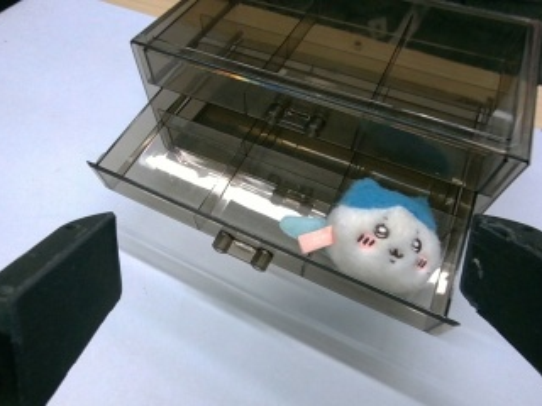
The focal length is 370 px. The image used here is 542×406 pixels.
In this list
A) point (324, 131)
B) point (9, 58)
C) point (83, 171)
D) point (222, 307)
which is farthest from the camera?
point (9, 58)

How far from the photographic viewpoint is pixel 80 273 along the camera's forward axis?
7.2cm

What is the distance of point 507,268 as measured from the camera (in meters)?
0.079

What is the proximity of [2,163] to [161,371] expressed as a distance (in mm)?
232

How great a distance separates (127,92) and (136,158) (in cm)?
13.4

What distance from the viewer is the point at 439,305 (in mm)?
191

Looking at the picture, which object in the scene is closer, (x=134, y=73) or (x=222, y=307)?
(x=222, y=307)

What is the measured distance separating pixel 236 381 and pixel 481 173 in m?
0.176

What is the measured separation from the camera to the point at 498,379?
0.216 metres

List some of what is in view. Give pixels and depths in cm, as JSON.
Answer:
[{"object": "small plush toy", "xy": [385, 230], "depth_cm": 18.9}]

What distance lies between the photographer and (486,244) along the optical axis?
8.4cm

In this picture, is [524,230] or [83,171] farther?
[83,171]

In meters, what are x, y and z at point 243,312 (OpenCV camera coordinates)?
(-0.018, 0.070, 0.237)

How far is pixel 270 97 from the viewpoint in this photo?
216 mm

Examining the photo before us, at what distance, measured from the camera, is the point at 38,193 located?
11.35 inches

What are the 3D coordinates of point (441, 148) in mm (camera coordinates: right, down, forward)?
(86, -28, 189)

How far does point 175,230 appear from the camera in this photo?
0.270 meters

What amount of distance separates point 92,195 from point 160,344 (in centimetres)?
13.5
